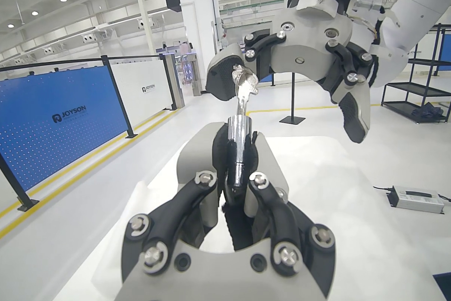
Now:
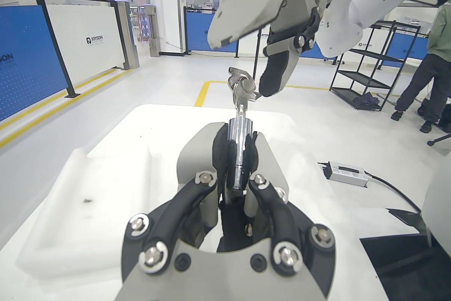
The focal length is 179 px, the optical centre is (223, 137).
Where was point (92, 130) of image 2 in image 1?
[147, 165]
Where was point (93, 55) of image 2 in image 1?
[148, 100]
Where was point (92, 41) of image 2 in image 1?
[147, 90]
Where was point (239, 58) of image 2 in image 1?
[275, 86]
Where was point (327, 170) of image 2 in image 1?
[393, 196]
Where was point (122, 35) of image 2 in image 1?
[170, 82]
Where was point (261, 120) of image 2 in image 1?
[305, 147]
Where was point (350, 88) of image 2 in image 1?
[405, 100]
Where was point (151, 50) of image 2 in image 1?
[194, 91]
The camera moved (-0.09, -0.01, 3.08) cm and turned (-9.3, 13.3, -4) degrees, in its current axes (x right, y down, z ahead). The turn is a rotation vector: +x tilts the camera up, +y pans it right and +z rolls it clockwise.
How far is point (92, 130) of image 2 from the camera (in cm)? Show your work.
Match in image 1: (147, 165)
Lens distortion: small
Without the rotation = (147, 165) rotated by (9.3, -13.3, 4) degrees = (92, 130)
Disparity in x = 92 − 92 = 0 px, too small to triangulate
Depth ≈ 166.0 cm
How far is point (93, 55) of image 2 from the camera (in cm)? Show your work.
Match in image 1: (148, 100)
Lens distortion: too large to triangulate
Depth ≈ 267.6 cm
